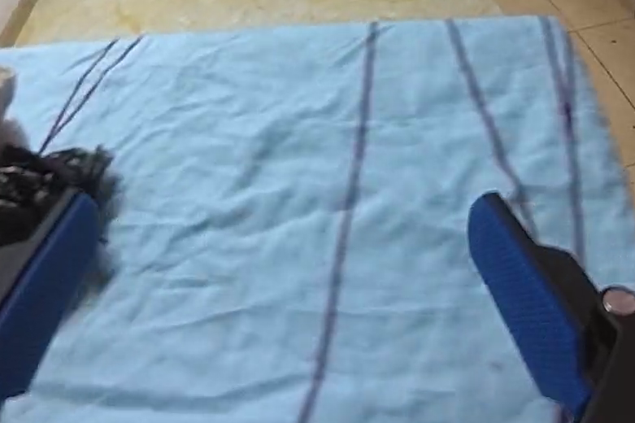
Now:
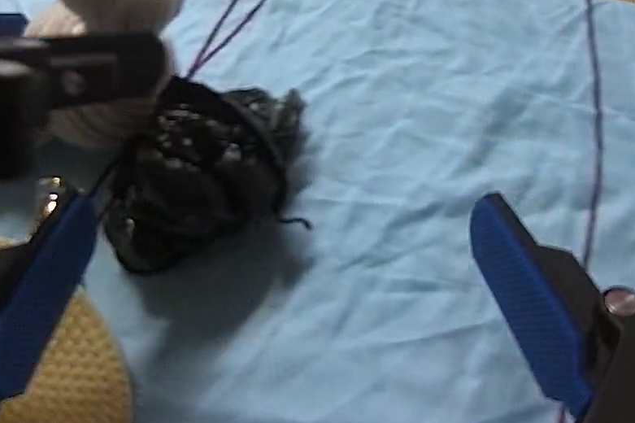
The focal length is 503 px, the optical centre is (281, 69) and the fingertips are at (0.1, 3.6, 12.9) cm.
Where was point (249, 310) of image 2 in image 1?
[71, 309]
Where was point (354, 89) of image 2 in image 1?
[157, 139]
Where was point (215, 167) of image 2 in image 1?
[33, 204]
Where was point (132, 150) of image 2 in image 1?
out of view
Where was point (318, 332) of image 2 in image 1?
[117, 321]
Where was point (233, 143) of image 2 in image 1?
[44, 186]
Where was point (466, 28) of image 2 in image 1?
[249, 76]
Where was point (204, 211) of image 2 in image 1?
[26, 235]
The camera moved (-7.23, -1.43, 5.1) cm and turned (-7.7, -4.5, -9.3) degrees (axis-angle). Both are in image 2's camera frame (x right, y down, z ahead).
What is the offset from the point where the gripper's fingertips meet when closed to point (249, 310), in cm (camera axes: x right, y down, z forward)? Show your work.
Same point in image 1: (71, 309)
Lens distortion: too large to triangulate
Estimated depth: about 13.9 cm
Right of the camera: about -1.0 cm
Down from the camera: about 7.3 cm
Offset = (right, down, depth) - fingertips = (-1.0, 7.3, 13.9) - (0.1, 3.6, 12.9) = (-1.1, 3.7, 1.0) cm
Between the fingers? no
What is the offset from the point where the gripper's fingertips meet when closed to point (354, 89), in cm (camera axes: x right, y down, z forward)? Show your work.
Same point in image 1: (157, 139)
Lens distortion: small
Without the rotation = (157, 139) rotated by (7.7, 4.5, 9.3) degrees = (195, 53)
Disparity in x = 195 - 354 = -159 px
Pixels from centre = 195 - 281 = -86 px
Depth = (focal length * move right - pixels from centre * move ahead) / disparity = (503 * (-7.23) - (-86) * 5.1) / (-159) = (-3636.69 - (-438.6)) / (-159) = -3198.09 / (-159) = 20.1 cm
Right of the camera = (x - centre x) * depth / focal length = (354 - 281) * 20.1 / 503 = 2.9 cm
Down from the camera = (y - centre y) * depth / focal length = (89 - 69) * 20.1 / 503 = 0.8 cm
Offset = (right, down, depth) - fingertips = (2.9, 0.8, 20.1) - (0.1, 3.6, 12.9) = (2.8, -2.8, 7.2) cm
Between the fingers? no
